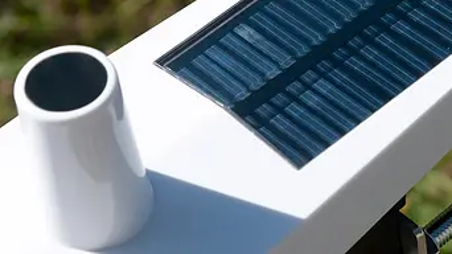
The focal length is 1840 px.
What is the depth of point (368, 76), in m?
0.44
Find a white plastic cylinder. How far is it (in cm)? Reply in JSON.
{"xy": [81, 148], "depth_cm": 38.4}
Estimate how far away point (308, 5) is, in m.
0.46
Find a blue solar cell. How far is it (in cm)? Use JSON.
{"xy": [331, 39], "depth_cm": 45.0}
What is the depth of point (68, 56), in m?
0.39
